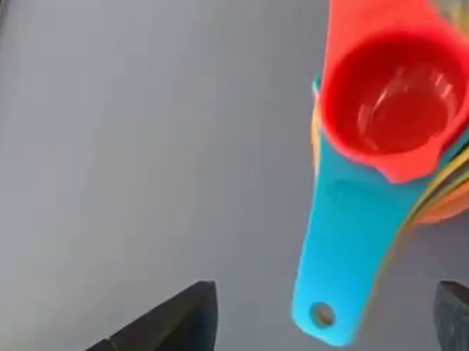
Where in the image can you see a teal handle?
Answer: <338, 268>
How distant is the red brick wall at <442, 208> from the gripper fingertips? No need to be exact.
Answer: I can't see the red brick wall here.
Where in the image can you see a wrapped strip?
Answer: I'd need a view that shows the wrapped strip, and this one doesn't.
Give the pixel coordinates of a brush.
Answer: This photo doesn't show any brush.
